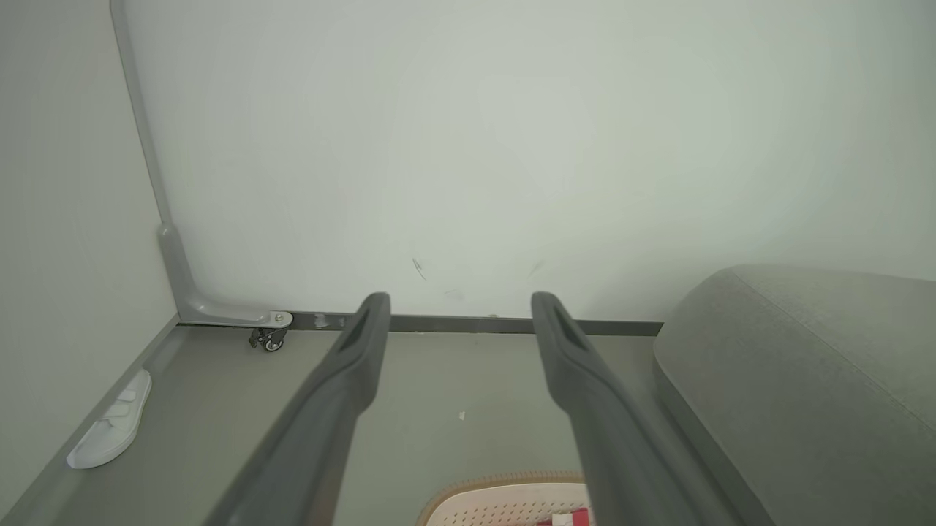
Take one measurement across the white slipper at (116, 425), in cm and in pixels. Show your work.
Real span ≈ 5.7 cm
Edge pixels: (104, 415), (133, 440)
Apparent span = √((133 - 104)² + (440 - 415)²) = 38 px
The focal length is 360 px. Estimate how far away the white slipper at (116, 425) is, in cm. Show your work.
Depth = focal length × real span / apparent span = 360 × 5.7 / 38 = 54.0 cm
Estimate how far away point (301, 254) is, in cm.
71.6
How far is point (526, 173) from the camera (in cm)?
69.0
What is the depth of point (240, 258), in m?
0.701
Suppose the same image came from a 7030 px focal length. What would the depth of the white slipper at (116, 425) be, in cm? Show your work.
Depth = focal length × real span / apparent span = 7030 × 5.7 / 38 = 1054.5 cm
